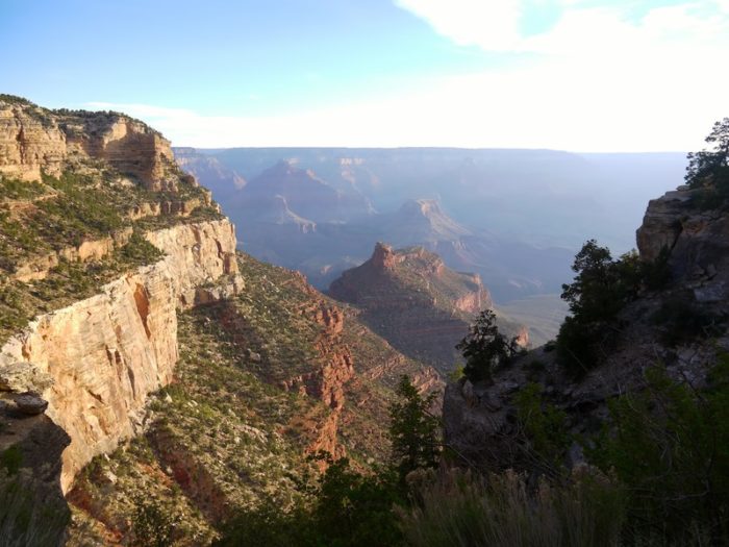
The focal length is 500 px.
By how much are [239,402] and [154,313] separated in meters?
8.32

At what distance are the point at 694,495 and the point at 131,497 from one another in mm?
19701

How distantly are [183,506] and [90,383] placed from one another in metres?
6.43

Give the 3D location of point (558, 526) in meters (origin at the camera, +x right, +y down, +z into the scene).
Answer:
(2.07, 2.70, 5.28)

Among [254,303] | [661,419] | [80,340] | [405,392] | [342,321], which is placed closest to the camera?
[661,419]

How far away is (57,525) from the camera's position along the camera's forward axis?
6707 mm

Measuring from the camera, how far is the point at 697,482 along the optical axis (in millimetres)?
6145

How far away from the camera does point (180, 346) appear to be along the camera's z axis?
116ft

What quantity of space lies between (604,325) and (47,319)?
22439mm

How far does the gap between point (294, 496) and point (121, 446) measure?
8.41m

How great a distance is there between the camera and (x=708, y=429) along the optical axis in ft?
21.1

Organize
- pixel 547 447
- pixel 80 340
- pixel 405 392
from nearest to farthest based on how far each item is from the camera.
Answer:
pixel 547 447, pixel 405 392, pixel 80 340

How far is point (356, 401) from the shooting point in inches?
1962

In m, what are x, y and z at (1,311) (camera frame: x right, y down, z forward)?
(-12.61, 1.30, 17.20)

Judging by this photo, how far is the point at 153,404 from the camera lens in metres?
25.7

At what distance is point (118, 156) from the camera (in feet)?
144

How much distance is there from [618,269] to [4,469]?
83.0ft

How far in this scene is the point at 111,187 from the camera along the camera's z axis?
38594mm

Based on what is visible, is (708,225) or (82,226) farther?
(82,226)

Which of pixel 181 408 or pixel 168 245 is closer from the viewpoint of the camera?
pixel 181 408

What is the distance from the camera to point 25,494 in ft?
21.7

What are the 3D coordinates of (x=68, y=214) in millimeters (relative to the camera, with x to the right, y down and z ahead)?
(-16350, -3276, 27328)

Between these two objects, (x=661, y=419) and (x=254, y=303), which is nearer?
(x=661, y=419)
